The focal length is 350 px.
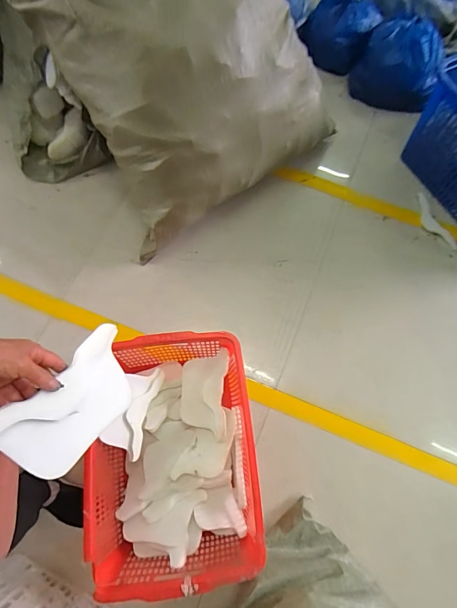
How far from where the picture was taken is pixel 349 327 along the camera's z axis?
3.954ft

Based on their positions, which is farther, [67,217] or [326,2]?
[326,2]

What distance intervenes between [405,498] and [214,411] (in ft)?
2.108

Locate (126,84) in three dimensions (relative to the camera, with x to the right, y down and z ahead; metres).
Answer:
(-0.254, -0.550, 0.872)

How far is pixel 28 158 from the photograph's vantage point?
130.7cm

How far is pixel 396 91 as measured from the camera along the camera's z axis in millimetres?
1414

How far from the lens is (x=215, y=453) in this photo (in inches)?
36.81

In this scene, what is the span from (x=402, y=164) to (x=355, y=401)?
3.168 feet

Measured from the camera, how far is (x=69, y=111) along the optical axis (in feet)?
4.195

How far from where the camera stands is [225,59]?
0.868 meters

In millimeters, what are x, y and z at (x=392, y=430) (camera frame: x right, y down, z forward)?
(547, 423, 1158)

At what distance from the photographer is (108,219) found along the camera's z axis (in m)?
1.286

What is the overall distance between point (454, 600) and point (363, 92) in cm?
177.8

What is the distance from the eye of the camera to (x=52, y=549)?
3.448 ft

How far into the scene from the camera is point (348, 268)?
126.4cm

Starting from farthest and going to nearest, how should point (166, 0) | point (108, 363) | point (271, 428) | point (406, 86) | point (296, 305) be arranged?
point (406, 86)
point (296, 305)
point (271, 428)
point (166, 0)
point (108, 363)

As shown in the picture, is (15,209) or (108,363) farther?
(15,209)

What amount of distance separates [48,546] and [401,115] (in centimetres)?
202.0

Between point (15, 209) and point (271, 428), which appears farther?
point (15, 209)

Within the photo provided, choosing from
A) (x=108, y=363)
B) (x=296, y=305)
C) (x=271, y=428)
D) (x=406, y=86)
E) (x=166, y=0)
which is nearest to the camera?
(x=108, y=363)

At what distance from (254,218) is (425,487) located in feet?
3.425

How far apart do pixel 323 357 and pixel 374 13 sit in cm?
142.4

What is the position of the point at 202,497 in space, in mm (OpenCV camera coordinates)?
(-69, 514, 929)
